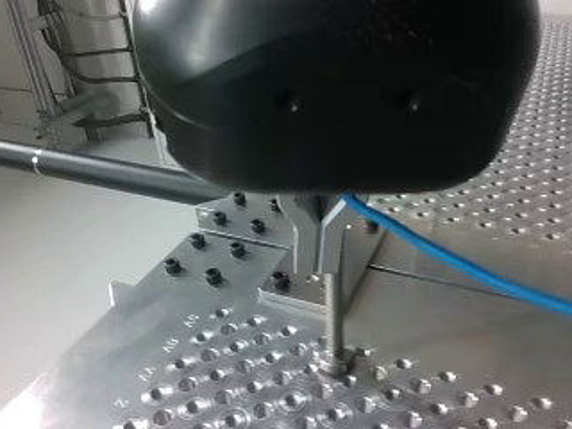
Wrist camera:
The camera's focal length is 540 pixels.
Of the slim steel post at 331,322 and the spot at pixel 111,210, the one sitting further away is the spot at pixel 111,210.
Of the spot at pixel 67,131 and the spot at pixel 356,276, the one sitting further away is the spot at pixel 67,131.
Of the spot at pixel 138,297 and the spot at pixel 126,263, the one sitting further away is the spot at pixel 126,263.
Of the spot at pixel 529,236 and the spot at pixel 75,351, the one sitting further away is the spot at pixel 529,236.
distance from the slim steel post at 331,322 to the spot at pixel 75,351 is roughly 136 mm
